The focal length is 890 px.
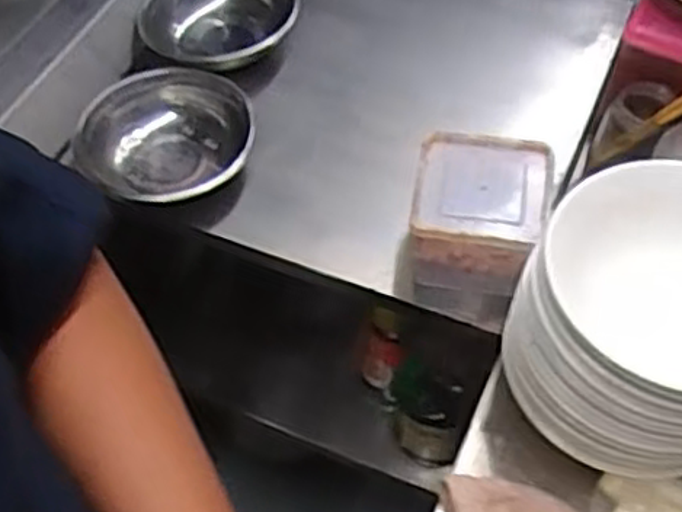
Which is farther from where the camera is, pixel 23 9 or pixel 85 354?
pixel 23 9

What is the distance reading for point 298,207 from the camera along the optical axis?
0.856 meters

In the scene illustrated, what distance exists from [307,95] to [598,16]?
353 mm

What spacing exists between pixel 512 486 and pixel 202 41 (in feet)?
2.060

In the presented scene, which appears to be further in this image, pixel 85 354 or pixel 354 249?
pixel 354 249

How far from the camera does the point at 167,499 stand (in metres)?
0.367

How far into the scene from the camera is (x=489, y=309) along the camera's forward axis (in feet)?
2.657

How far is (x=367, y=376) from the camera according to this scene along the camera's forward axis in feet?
3.918

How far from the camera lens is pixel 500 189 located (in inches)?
30.37

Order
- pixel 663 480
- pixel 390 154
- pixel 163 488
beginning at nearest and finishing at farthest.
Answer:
1. pixel 163 488
2. pixel 663 480
3. pixel 390 154

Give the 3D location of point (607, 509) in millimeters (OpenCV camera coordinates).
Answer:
(211, 201, 716)

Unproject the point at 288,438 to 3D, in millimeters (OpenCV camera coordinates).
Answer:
(-71, 245, 1196)

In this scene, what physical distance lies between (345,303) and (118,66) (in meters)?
0.455

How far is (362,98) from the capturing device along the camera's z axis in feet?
3.239

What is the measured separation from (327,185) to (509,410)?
0.292 metres

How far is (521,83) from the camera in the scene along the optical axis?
0.976 m

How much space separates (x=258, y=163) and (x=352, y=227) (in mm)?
118

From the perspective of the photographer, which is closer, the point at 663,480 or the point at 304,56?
the point at 663,480

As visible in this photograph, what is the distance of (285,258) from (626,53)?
0.374m

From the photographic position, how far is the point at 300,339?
1.246 m

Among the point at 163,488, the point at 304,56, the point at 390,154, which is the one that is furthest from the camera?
the point at 304,56

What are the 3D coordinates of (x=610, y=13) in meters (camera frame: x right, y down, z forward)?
(0.308, -0.278, 1.030)

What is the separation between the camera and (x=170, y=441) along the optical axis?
0.389 meters
